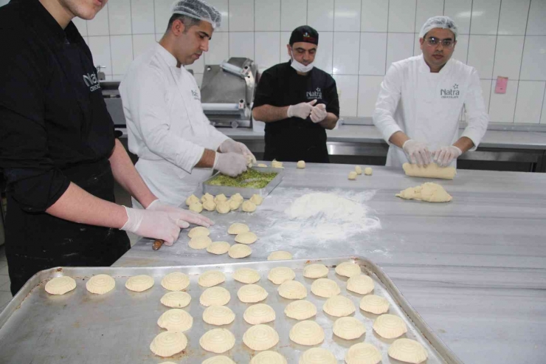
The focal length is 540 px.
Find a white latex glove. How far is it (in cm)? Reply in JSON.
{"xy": [155, 224], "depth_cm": 155.8}
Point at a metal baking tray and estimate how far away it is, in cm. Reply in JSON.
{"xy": [246, 190], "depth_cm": 193.4}
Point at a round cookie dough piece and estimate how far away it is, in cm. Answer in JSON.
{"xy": [168, 343], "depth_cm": 117.1}
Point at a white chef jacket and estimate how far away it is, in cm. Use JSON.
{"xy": [167, 125], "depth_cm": 204.6}
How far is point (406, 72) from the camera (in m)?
2.604
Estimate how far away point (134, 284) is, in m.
1.331
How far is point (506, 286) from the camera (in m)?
1.378
